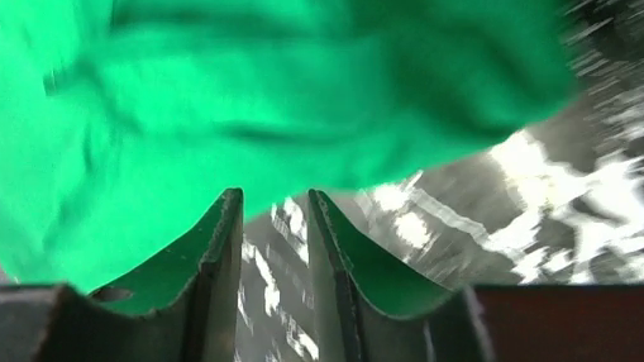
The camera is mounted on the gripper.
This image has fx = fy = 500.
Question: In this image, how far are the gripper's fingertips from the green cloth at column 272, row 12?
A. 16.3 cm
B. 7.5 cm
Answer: B

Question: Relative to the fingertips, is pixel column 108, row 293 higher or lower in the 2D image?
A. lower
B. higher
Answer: A

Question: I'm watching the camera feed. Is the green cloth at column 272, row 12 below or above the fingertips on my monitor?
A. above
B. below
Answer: A

